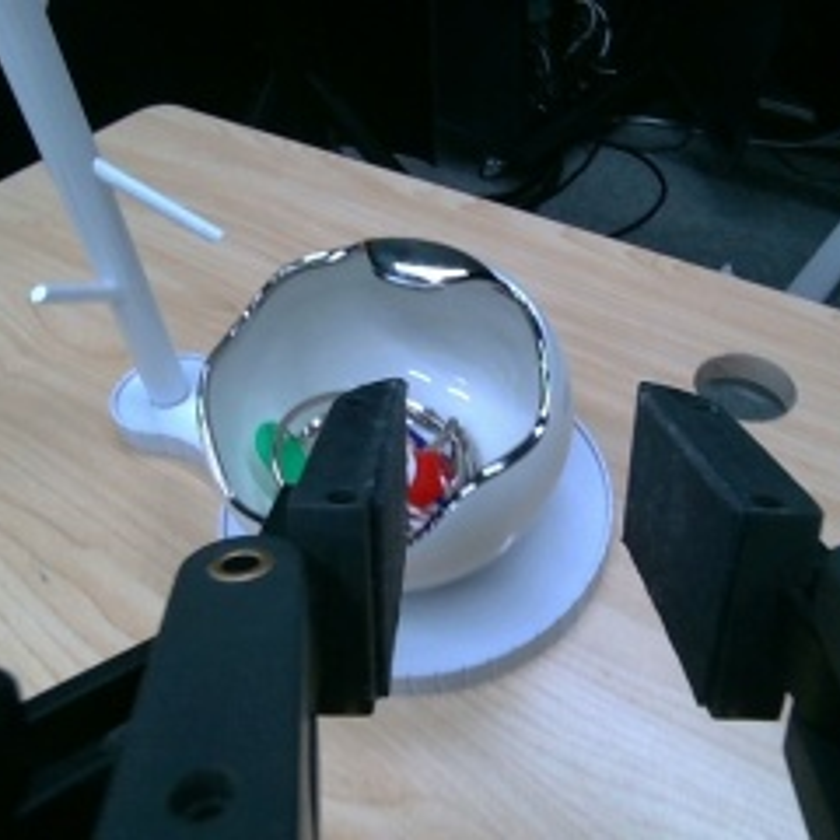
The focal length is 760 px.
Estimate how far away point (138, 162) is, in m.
0.582
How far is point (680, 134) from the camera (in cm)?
189.0
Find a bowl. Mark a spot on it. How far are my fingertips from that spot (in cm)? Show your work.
Where the fingertips would meet: at (517, 463), depth ≈ 11.2 cm
Bowl: at (390, 306), depth ≈ 31.6 cm
Ahead = object depth − fingertip depth = 31.6 − 11.2 = 20.4 cm
Right of the fingertips ≈ -3.7 cm
Down from the fingertips ≈ -5.3 cm
Distance = √(ahead² + right² + down²) = √(20.4² + (-3.7)² + (-5.3)²) = 21.4 cm
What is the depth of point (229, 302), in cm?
45.6
